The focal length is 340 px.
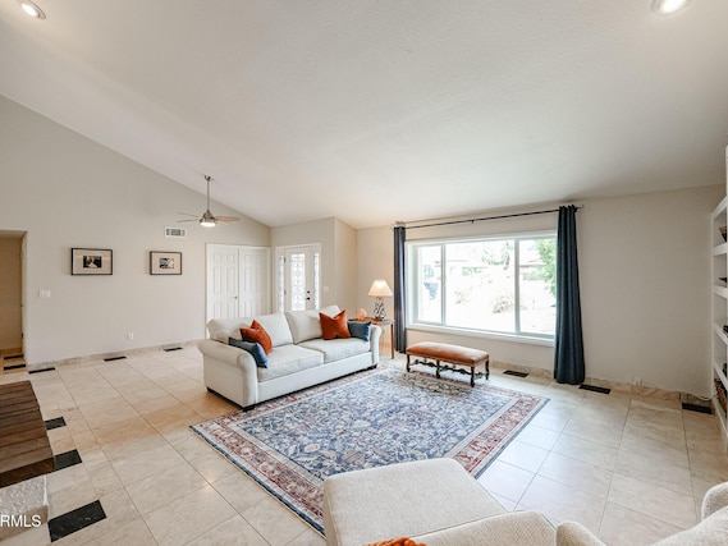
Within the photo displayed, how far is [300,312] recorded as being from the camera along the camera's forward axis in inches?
190

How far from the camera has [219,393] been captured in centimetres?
378

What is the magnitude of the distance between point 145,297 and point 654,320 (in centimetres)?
743

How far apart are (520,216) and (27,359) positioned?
7.30 metres

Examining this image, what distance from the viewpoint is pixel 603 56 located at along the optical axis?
2330 mm

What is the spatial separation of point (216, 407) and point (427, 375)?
2.64 metres

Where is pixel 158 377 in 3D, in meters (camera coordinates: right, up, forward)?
(-2.78, -1.41, 4.52)

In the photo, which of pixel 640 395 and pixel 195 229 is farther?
pixel 195 229

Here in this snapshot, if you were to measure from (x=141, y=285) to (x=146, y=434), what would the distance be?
12.2 feet

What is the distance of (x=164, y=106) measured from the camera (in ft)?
12.8

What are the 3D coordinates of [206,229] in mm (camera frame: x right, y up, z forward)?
(-3154, 868, 6716)

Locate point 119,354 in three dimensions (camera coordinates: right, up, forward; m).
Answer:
(-4.09, -1.37, 5.58)

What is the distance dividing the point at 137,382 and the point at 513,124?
524cm

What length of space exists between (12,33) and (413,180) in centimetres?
448

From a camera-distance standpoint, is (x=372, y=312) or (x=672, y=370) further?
(x=372, y=312)

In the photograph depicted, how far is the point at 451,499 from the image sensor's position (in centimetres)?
145

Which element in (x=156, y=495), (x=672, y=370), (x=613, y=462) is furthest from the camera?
(x=672, y=370)

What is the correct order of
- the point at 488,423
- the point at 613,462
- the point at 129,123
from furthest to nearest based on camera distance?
1. the point at 129,123
2. the point at 488,423
3. the point at 613,462

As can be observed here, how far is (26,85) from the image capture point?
4206 millimetres

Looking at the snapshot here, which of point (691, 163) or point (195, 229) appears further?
point (195, 229)

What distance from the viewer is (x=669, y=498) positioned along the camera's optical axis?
7.15 ft

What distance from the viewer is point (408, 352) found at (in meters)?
4.65

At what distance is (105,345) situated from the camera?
5.47 m
